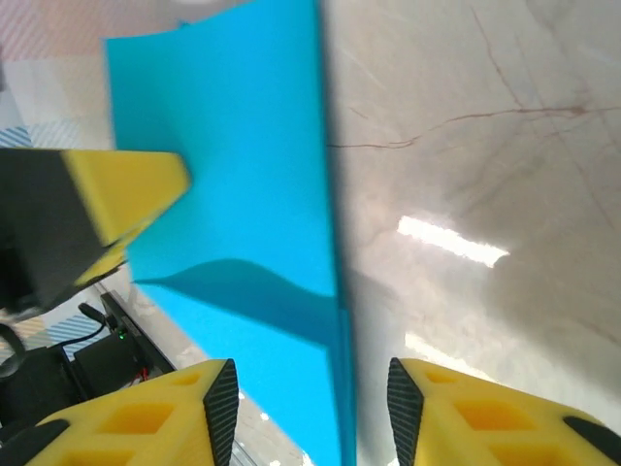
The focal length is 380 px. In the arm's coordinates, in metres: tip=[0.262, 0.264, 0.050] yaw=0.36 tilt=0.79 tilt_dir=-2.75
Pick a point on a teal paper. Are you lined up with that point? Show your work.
Teal paper: pixel (220, 91)
Where the gripper would land if it went straight down: (408, 301)
Error right in the image ≈ -0.074 m
Error up in the image ≈ 0.058 m
Image right, in the arm's axes = (cos(yaw), sin(yaw)) = (cos(0.36), sin(0.36)) = (0.936, 0.352)
Image up, in the arm's axes = (-sin(yaw), cos(yaw)) = (-0.352, 0.936)
Move = error right × image right + error up × image up = -0.074 × (0.936, 0.352) + 0.058 × (-0.352, 0.936) = (-0.090, 0.028) m
New position = tip + move = (0.262, 0.264) + (-0.090, 0.028) = (0.172, 0.292) m
Length of the move = √((-0.090)² + 0.028²) = 0.094 m
Lined up (within 0.02 m)? 0.094 ≥ 0.02, so no
